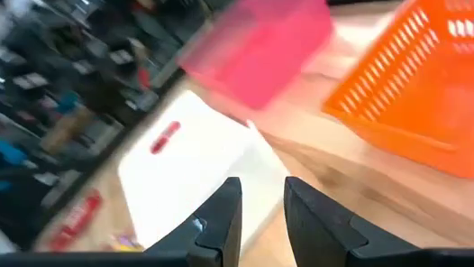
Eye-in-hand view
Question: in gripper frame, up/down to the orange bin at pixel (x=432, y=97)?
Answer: up 0.007m

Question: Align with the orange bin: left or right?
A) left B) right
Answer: B

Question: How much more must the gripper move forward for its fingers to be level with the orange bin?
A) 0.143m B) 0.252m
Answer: A

